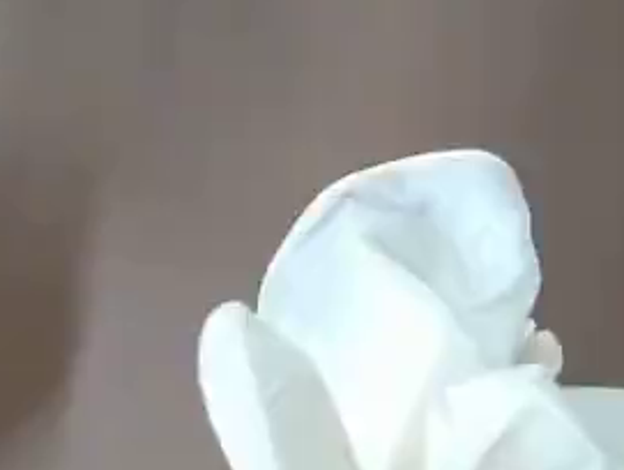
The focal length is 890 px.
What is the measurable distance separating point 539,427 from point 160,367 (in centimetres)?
40.3

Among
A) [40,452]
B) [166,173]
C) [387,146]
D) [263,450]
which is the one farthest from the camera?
[40,452]

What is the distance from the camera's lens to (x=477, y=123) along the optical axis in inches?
16.99

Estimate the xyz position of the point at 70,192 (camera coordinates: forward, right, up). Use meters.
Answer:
(0.506, -0.125, 0.022)

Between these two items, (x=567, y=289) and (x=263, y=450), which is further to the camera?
(x=567, y=289)

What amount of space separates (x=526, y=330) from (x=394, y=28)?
33.6 cm

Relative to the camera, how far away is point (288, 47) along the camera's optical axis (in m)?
0.459

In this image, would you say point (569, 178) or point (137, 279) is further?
point (137, 279)

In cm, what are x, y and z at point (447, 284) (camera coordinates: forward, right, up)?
(12.4, 1.9, -0.7)

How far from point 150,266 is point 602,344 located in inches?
9.45

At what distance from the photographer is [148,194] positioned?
491 millimetres

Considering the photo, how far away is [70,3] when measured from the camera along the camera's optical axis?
49.5cm

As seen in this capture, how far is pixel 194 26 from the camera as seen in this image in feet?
1.556

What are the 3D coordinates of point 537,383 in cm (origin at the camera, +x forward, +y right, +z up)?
(11.7, 3.0, -2.0)

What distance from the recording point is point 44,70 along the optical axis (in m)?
0.504

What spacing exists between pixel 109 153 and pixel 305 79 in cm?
11.4

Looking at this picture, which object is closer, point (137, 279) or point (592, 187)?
point (592, 187)

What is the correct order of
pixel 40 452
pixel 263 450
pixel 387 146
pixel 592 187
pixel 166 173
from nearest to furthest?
1. pixel 263 450
2. pixel 592 187
3. pixel 387 146
4. pixel 166 173
5. pixel 40 452

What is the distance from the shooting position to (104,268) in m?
0.504

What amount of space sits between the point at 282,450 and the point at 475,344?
0.030 m

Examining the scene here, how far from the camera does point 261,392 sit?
0.120 meters

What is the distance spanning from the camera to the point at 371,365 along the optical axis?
0.400 ft

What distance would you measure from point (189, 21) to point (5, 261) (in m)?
0.168
